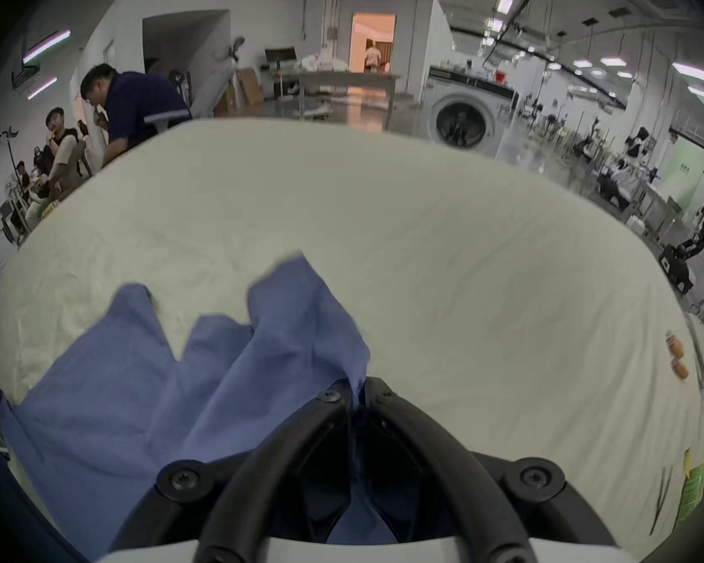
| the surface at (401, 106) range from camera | 165.6 inches |
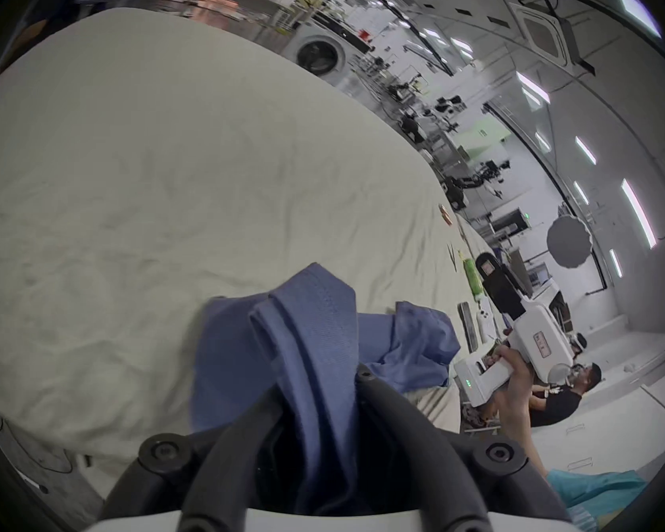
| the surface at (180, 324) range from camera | 7.2 inches |
